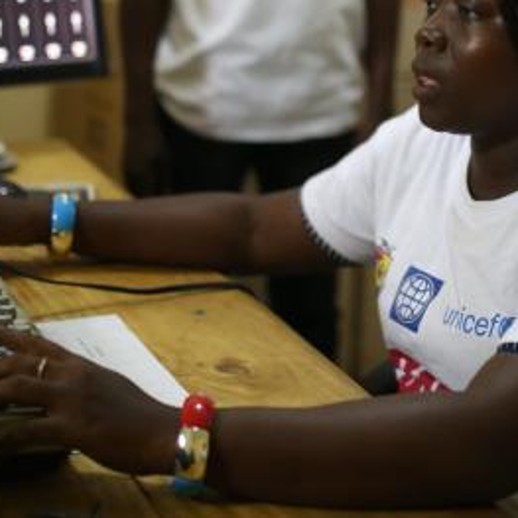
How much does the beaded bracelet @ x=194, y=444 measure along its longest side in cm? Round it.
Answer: 9
